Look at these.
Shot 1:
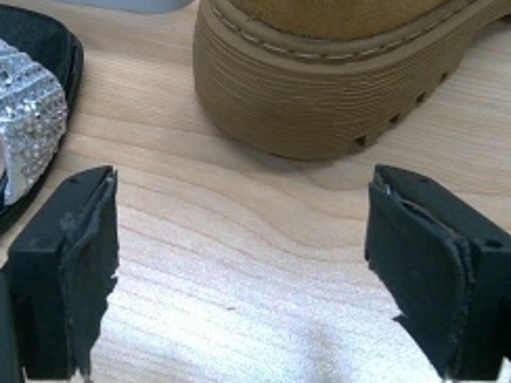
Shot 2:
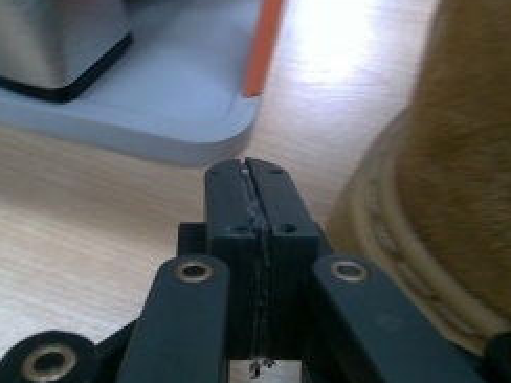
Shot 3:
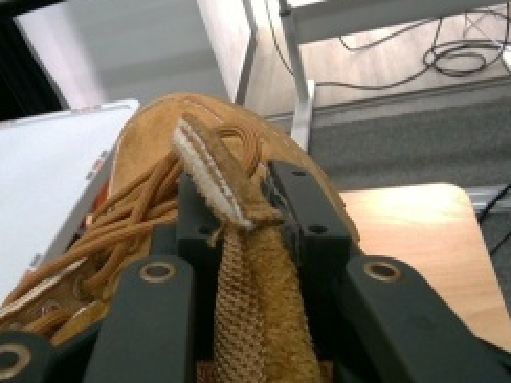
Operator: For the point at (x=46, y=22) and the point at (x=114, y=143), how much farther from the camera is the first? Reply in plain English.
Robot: Relative to the camera, the point at (x=46, y=22) is deeper than the point at (x=114, y=143) by 1308 millimetres.
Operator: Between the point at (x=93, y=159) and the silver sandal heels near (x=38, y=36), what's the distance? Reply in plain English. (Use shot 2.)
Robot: The real-world distance between the point at (x=93, y=159) and the silver sandal heels near (x=38, y=36) is approximately 46 millimetres.
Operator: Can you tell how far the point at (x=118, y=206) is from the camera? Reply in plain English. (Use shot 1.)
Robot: The picture puts the point at (x=118, y=206) at a depth of 165 millimetres.
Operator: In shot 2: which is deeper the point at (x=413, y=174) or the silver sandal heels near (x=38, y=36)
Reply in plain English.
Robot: Comparing the silver sandal heels near (x=38, y=36) and the point at (x=413, y=174), the more distant object is the silver sandal heels near (x=38, y=36).
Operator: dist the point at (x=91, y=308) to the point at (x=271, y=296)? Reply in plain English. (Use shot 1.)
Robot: The direct distance between the point at (x=91, y=308) and the point at (x=271, y=296) works out to 80 millimetres.
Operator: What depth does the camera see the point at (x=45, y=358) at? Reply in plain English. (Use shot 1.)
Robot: The distance from the camera to the point at (x=45, y=358) is 68 millimetres.
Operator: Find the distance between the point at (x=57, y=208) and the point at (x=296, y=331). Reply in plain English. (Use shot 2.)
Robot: distance from the point at (x=57, y=208) to the point at (x=296, y=331) is roughly 99 millimetres
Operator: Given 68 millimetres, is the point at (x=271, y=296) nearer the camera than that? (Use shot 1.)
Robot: no
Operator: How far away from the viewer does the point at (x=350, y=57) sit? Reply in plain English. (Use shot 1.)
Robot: The distance between the lens and the point at (x=350, y=57) is 144 millimetres.
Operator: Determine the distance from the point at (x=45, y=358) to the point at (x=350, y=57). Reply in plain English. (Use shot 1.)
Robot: The real-world distance between the point at (x=45, y=358) and the point at (x=350, y=57) is approximately 119 millimetres.
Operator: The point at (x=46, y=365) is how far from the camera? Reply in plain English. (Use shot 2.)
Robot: The range from the camera to the point at (x=46, y=365) is 55 millimetres.
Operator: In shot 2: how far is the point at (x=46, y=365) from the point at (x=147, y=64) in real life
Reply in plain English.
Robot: The estimated distance from the point at (x=46, y=365) to the point at (x=147, y=64) is 151 millimetres.
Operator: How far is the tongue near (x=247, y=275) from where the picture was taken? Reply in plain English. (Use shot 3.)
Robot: Looking through the camera, the tongue near (x=247, y=275) is about 79 millimetres away.
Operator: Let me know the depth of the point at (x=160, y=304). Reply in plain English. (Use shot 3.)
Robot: From the lens, the point at (x=160, y=304) is about 65 millimetres away.
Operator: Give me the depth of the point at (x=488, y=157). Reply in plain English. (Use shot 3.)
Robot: The picture puts the point at (x=488, y=157) at a depth of 1400 millimetres.
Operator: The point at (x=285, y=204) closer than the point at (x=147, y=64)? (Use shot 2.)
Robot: yes
